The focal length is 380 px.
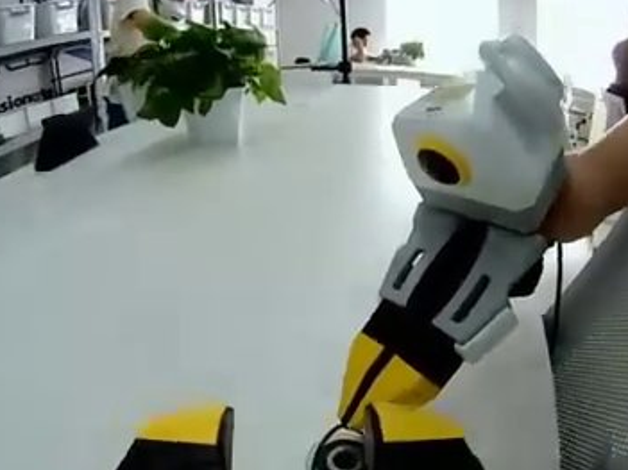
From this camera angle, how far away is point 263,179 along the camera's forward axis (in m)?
0.611

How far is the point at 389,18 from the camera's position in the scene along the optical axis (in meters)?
4.842

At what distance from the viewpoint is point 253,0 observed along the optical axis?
13.485 ft

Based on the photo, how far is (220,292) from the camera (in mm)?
349

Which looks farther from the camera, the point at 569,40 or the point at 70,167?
the point at 569,40

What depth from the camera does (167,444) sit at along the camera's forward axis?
0.080 meters

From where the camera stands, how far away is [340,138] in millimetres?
835

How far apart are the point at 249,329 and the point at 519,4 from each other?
5931mm

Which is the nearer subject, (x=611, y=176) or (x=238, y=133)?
(x=611, y=176)

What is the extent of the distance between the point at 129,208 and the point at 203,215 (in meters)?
0.137

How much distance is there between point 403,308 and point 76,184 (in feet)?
2.351

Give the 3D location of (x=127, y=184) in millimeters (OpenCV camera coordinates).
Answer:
(-340, -91, 628)

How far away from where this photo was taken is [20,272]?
377 mm

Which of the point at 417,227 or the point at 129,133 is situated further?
the point at 129,133

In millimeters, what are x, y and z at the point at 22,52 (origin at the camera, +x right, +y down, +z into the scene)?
(-1783, -1116, 1595)

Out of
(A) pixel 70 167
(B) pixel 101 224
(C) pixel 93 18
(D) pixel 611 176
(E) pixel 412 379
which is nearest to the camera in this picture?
(E) pixel 412 379

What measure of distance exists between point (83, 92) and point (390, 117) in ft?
8.660

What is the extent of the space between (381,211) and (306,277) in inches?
6.87

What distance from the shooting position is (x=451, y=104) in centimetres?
14.6

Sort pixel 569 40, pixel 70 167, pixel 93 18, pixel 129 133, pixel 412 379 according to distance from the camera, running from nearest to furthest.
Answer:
pixel 412 379
pixel 70 167
pixel 129 133
pixel 93 18
pixel 569 40

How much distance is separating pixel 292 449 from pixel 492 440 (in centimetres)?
12.8

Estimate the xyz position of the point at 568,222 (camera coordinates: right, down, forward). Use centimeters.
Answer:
(14.7, -0.7, 18.3)

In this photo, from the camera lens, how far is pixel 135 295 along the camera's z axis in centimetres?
34.3
